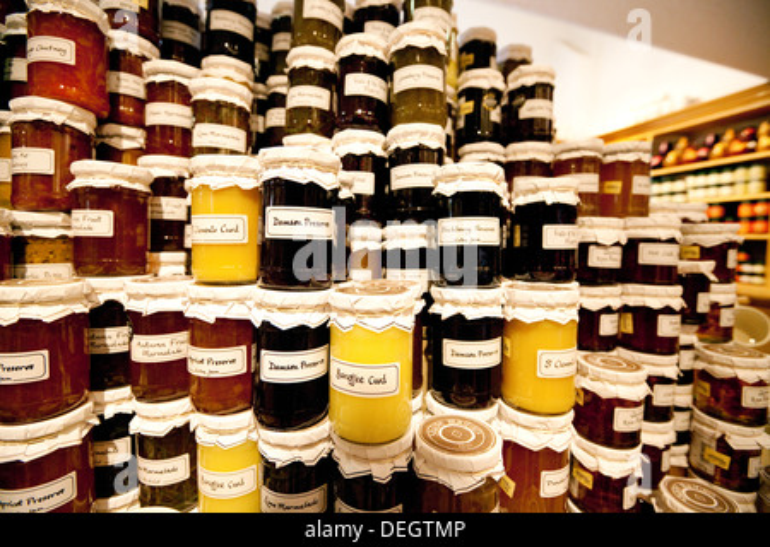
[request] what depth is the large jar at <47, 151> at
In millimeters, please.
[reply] 392
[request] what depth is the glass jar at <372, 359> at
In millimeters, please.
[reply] 294
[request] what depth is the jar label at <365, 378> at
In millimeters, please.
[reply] 292
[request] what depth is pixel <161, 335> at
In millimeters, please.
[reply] 358
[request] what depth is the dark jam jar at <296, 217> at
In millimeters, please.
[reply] 306
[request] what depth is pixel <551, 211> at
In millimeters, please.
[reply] 378
